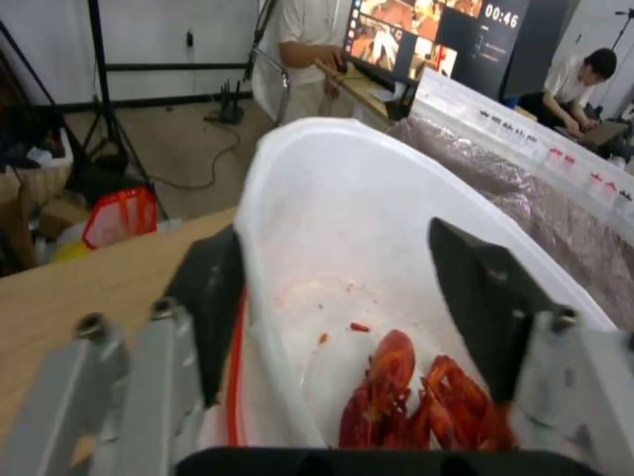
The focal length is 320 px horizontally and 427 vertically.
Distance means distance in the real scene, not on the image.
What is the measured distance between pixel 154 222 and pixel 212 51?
5.576 feet

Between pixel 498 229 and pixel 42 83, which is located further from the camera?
pixel 42 83

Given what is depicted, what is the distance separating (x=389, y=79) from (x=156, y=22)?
1950 millimetres

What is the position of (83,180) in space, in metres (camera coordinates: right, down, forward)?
(-1.238, -0.233, 1.699)

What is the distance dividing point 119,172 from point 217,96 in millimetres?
1256

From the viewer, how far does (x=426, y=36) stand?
116.7 centimetres

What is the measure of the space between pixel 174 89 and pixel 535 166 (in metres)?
2.790

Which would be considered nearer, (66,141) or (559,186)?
(559,186)

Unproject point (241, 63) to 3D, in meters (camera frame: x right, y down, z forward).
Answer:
(-0.660, -1.173, 2.849)

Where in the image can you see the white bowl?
[344,219]

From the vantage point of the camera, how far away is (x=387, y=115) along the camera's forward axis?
124.8 cm

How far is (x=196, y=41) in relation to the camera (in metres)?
2.560

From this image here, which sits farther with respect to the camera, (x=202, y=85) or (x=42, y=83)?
(x=202, y=85)

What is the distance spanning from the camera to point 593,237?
0.267 m

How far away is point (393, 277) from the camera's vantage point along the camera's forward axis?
25.0 centimetres

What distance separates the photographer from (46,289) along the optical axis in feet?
1.485

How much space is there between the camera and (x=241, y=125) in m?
2.769

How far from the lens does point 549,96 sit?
3027 millimetres
